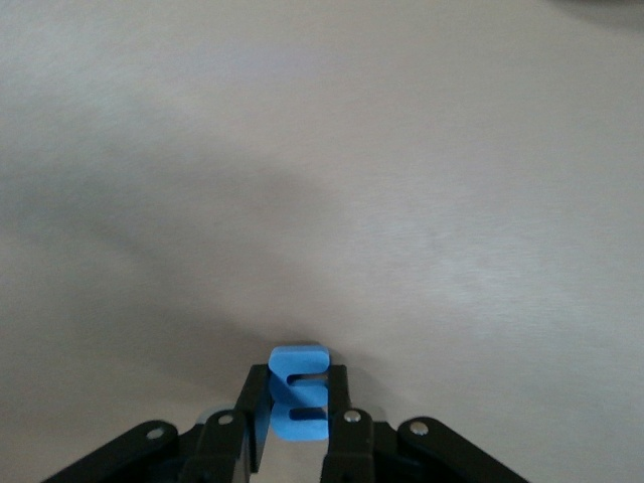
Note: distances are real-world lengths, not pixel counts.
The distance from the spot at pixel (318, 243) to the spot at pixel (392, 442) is 8.2 centimeters.
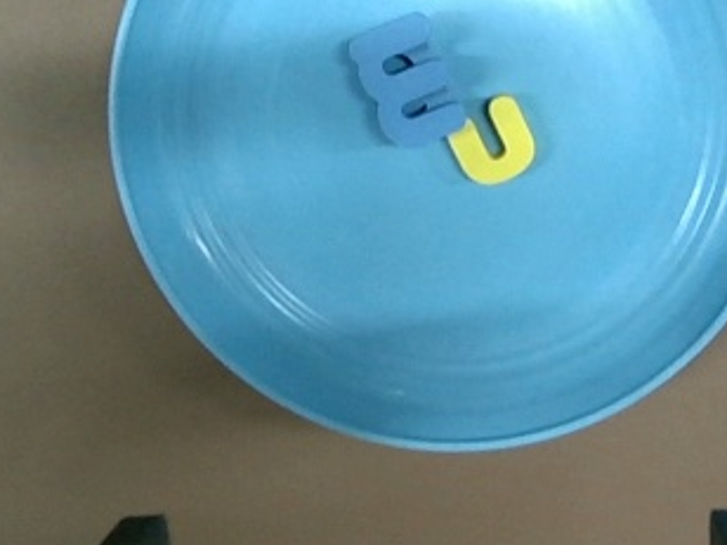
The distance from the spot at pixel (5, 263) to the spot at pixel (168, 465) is 8.6 centimeters.
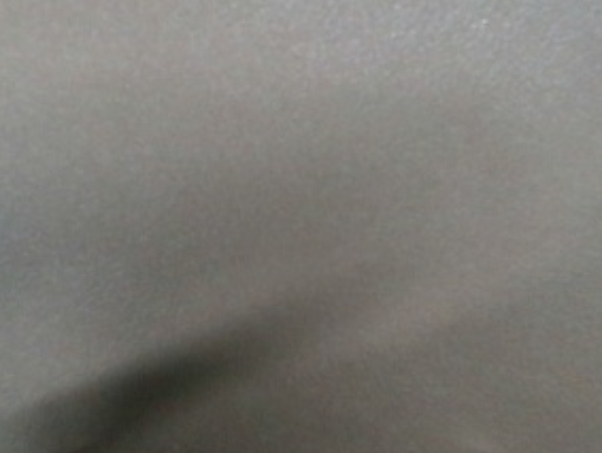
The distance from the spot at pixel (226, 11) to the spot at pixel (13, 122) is 4.0 centimeters.
